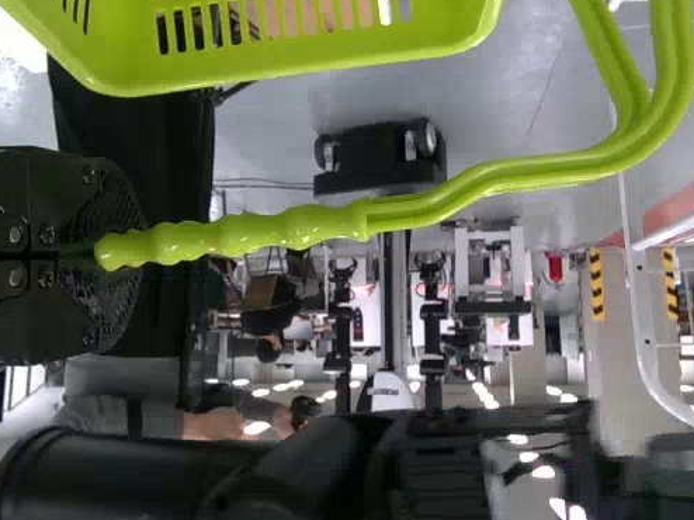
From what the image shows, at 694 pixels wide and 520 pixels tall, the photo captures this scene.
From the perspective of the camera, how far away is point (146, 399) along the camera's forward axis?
1.137 metres

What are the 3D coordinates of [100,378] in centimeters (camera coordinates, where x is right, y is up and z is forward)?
(-49.9, -24.0, 109.9)

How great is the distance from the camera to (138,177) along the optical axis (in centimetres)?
112.7

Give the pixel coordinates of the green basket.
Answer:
[302, 61]

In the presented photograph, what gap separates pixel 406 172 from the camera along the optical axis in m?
2.321

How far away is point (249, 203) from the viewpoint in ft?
12.090

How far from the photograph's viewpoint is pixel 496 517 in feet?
0.828

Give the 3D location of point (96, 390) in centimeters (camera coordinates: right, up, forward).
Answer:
(-50.9, -26.4, 110.2)

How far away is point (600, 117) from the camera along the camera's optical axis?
2.405 meters

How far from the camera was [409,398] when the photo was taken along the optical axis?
2455 millimetres

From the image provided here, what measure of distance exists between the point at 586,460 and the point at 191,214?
107.4 cm

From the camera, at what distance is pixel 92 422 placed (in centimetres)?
106.9
